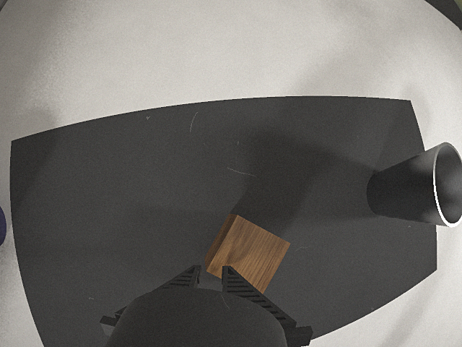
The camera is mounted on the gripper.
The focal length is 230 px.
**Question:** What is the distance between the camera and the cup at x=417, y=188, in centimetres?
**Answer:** That's 15.3 centimetres.

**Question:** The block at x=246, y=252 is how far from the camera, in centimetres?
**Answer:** Roughly 16.2 centimetres.

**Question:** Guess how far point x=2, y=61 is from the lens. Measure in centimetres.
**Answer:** Roughly 19.5 centimetres from the viewpoint.

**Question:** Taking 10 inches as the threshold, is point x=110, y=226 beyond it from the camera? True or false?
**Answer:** false

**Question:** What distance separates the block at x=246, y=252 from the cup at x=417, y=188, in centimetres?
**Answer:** Around 15.6 centimetres, point to point.

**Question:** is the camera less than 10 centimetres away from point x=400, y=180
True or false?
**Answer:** false

